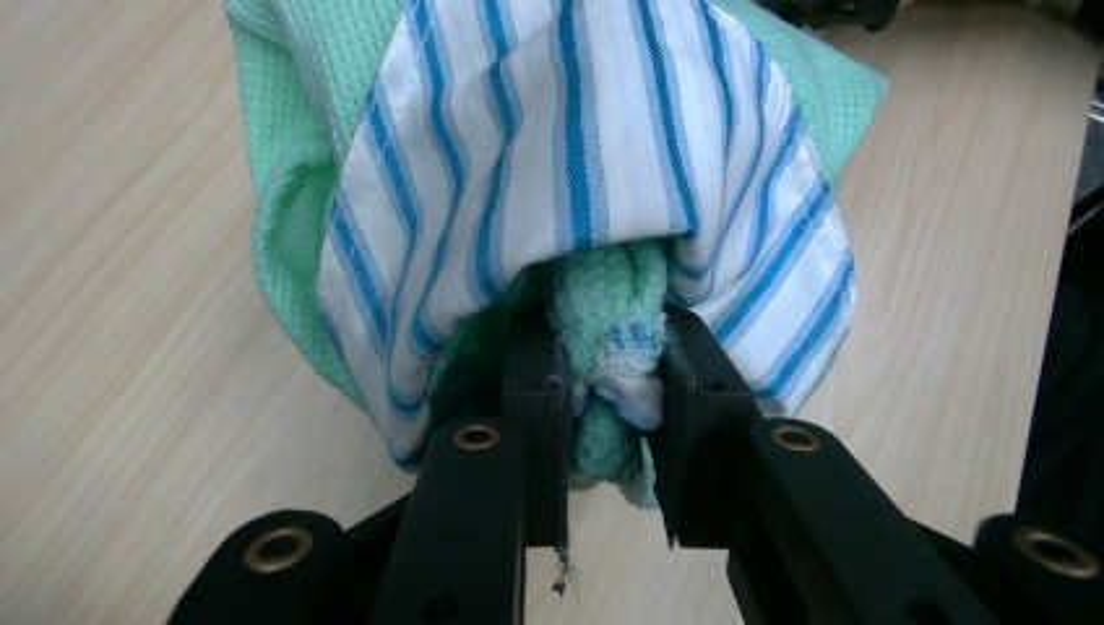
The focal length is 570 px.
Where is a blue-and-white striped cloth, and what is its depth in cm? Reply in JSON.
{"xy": [581, 123], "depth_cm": 7.3}
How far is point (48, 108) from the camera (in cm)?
23.6
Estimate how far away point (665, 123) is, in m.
0.073
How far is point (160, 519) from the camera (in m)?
0.192
